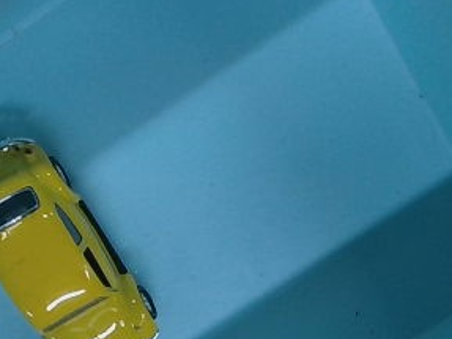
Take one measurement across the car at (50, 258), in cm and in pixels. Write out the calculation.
True size ≈ 4.3 cm
Opposite edges: (5, 290), (98, 226)
Size in the image = √((98 − 5)² + (290 − 226)²) = 113 px
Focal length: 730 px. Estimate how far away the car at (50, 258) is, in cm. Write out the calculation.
Depth = focal length × true size / size in the image = 730 × 4.3 / 113 = 27.8 cm
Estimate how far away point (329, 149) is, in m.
0.308
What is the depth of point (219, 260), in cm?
31.9
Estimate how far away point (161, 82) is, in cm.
29.3
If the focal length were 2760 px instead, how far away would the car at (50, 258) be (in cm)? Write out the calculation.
Depth = focal length × true size / size in the image = 2760 × 4.3 / 113 = 105.0 cm
